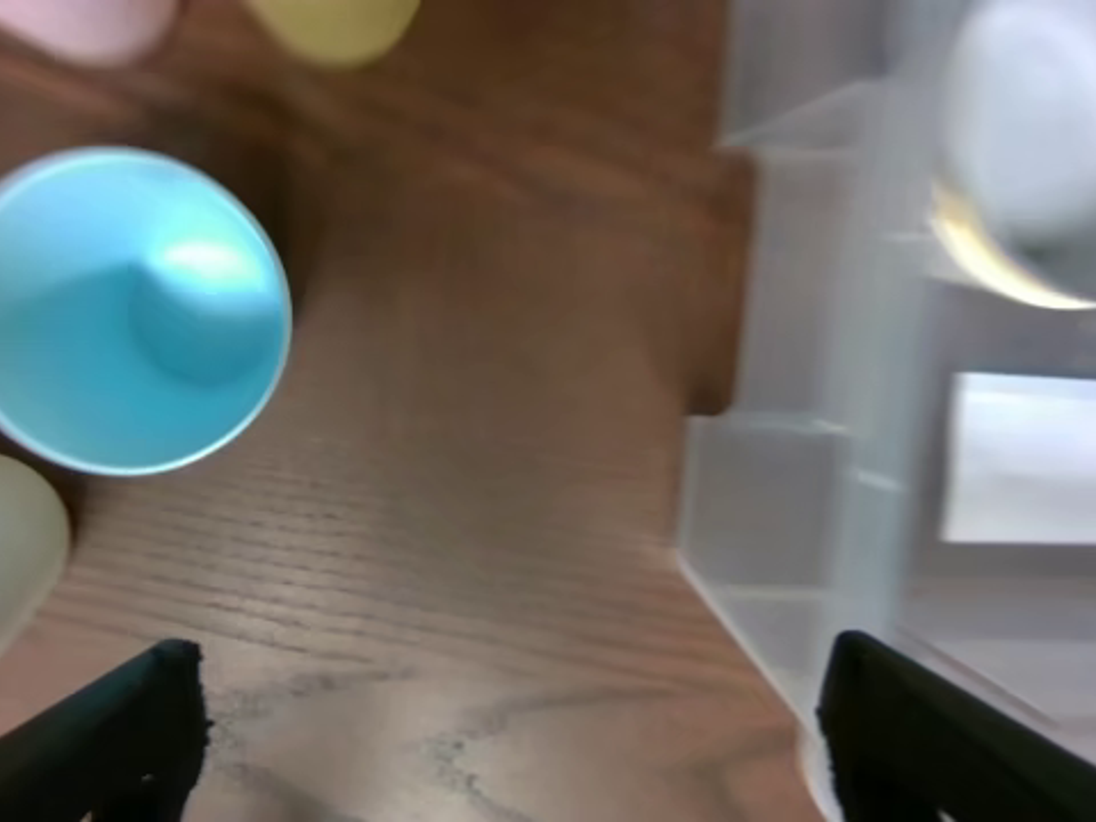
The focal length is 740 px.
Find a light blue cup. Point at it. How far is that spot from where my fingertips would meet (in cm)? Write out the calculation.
Where the fingertips would meet: pixel (490, 674), depth ≈ 9.5 cm
Light blue cup: pixel (115, 295), depth ≈ 23.4 cm
Ahead = object depth - fingertip depth = 23.4 - 9.5 = 13.9 cm
Right of the fingertips ≈ -12.0 cm
Down from the fingertips ≈ -7.1 cm
Total distance = sqrt(ahead^2 + right^2 + down^2) = sqrt(13.9^2 + (-12.0)^2 + (-7.1)^2) = 19.7 cm
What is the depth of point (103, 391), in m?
0.209
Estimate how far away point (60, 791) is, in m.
0.066
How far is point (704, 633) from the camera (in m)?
0.299
